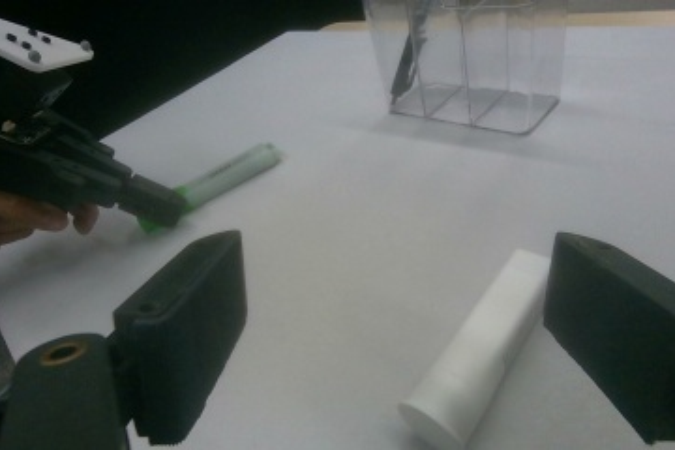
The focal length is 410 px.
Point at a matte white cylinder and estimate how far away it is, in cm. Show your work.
Pixel: (480, 357)
Edges: (460, 329), (509, 366)
Size in pixels = √((509 - 460)² + (366 - 329)²) = 61 px
Real size ≈ 2.2 cm
Depth = focal length × real size / size in pixels = 410 × 2.2 / 61 = 14.8 cm
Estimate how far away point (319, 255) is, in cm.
24.5
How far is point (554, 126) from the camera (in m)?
0.28
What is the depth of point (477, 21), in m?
0.25
